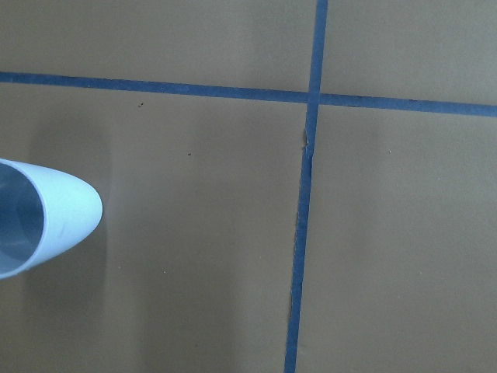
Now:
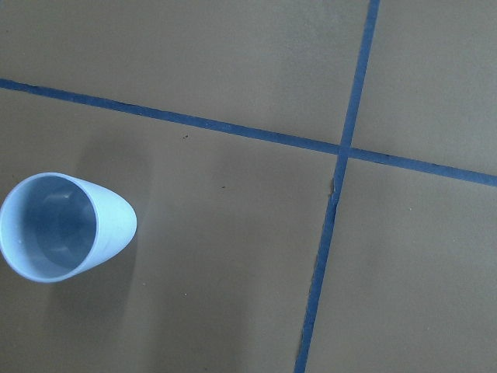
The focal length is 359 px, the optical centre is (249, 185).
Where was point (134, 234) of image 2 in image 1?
[102, 215]
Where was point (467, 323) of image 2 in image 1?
[460, 263]
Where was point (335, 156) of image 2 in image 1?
[305, 105]
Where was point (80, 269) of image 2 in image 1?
[33, 260]
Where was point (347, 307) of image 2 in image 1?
[335, 262]
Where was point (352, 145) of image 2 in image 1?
[322, 91]
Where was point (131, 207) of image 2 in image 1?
[92, 188]
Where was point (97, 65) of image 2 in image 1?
[33, 38]
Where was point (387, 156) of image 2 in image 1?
[360, 98]
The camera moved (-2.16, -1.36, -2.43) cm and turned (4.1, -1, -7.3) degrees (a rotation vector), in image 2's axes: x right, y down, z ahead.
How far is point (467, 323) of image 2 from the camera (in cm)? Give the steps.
In image 1: (460, 263)
Lens distortion: small
Corrected for the turn = (460, 263) rotated by (-4.1, 1, 7.3) degrees = (459, 319)
Disparity in x = 459 - 467 = -8 px, too small to triangulate
Depth ≈ 33.5 cm
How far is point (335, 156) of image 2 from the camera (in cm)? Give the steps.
In image 1: (305, 105)
Lens distortion: small
Corrected for the turn = (305, 105) rotated by (-4.1, 1, 7.3) degrees = (319, 139)
Disparity in y = 139 - 156 = -17 px
Pixels from centre = 139 - 185 = -46 px
Depth = (focal length * move down - pixels from centre * move ahead) / disparity = (359 * (-1.36) - (-46) * (-2.43)) / (-17) = (-488.24 - 111.78) / (-17) = -600.02 / (-17) = 35.3 cm
